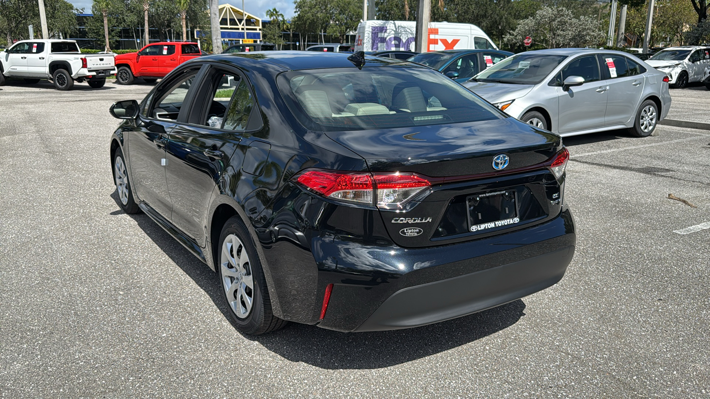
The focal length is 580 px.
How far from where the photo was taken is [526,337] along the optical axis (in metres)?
3.47

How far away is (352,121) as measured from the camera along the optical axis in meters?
3.16

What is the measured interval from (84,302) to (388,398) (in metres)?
2.27

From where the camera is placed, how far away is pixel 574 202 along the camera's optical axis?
20.9 ft

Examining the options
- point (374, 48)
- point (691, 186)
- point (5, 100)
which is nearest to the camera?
point (691, 186)

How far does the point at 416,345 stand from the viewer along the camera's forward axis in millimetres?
3375

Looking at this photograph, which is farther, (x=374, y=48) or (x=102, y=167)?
(x=374, y=48)

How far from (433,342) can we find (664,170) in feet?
20.1

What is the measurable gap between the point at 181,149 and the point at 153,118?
89cm

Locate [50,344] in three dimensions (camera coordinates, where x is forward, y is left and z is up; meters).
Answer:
(3.33, 1.76, -0.84)

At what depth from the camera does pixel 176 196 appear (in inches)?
165

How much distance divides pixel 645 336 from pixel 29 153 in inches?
357

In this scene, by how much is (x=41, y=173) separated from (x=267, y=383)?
623 cm

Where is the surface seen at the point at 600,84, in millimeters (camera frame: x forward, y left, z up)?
(9734, -4148, 1937)

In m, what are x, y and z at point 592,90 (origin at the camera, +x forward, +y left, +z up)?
(9.62, -3.96, 1.83)

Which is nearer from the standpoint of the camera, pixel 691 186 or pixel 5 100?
pixel 691 186

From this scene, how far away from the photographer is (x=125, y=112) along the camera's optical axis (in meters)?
4.98

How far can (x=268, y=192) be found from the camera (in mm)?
3000

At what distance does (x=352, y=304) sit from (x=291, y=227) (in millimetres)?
480

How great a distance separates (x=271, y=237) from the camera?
295 centimetres

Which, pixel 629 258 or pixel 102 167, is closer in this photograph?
pixel 629 258

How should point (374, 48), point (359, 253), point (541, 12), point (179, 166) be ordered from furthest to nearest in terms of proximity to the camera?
point (541, 12) → point (374, 48) → point (179, 166) → point (359, 253)

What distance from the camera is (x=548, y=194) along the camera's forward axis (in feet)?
10.5
